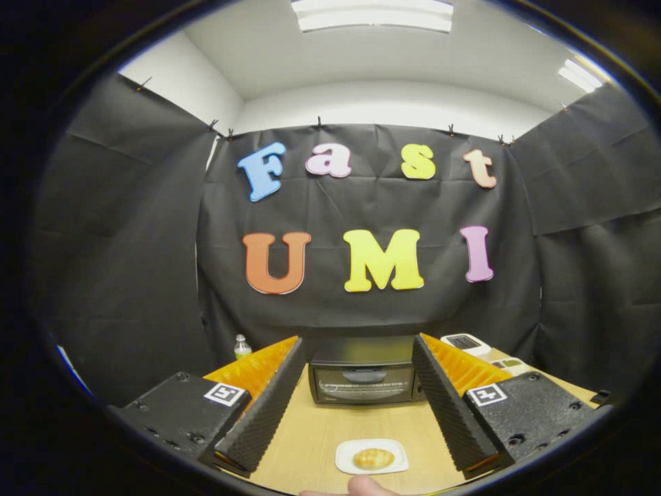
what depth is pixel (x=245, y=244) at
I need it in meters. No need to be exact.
~0.98 m
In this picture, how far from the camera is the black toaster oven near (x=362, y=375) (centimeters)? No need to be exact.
~47 cm
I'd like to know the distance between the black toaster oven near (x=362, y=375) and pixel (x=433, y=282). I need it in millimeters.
~614 mm
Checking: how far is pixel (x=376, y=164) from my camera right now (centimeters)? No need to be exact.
~105 cm
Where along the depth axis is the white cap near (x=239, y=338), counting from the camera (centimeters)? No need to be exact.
~62 cm
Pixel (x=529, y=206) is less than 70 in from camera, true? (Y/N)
Y
